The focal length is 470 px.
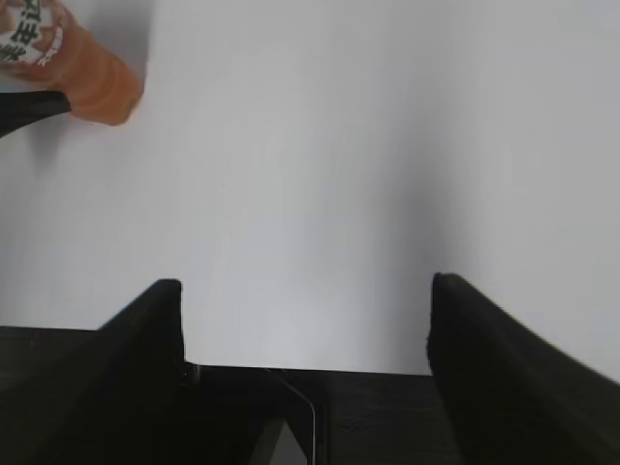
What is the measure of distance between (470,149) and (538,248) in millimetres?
96

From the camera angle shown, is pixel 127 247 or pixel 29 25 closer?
pixel 29 25

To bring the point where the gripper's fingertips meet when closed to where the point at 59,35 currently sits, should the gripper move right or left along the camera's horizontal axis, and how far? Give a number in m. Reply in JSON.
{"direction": "left", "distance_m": 0.157}

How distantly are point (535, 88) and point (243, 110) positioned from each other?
0.246 m

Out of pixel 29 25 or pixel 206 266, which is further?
pixel 206 266

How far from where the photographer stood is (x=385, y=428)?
3.296ft

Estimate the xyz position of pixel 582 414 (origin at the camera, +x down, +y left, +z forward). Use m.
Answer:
(0.027, -0.037, 0.065)

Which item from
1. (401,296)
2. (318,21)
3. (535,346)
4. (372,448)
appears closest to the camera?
(535,346)

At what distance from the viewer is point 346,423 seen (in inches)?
39.69

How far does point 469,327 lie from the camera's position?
96 mm

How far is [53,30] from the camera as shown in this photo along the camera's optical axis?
11.57 inches

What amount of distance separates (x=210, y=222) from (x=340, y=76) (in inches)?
6.62

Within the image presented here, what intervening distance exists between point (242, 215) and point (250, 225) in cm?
1.1

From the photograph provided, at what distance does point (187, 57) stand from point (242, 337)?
0.812ft

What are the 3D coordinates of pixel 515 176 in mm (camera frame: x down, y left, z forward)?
(-31, -167, 391)

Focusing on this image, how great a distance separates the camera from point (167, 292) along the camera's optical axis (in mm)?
107

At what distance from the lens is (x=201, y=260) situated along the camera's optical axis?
40.1 centimetres

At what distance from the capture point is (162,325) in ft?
0.341

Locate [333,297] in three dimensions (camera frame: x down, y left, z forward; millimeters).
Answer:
(68, -18, 390)

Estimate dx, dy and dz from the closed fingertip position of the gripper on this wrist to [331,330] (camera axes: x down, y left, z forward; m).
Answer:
(0.069, -0.017, 0.266)

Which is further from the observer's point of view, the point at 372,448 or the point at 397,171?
the point at 372,448

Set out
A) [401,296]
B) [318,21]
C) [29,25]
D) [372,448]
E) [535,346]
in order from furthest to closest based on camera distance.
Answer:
[372,448]
[318,21]
[401,296]
[29,25]
[535,346]

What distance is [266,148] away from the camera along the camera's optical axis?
40.8 centimetres

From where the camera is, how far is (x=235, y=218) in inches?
15.85

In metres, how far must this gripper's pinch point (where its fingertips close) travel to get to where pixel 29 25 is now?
0.261

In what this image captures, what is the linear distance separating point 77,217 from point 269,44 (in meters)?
0.224

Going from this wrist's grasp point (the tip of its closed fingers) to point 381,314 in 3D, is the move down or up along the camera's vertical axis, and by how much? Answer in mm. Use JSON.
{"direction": "down", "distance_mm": 55}
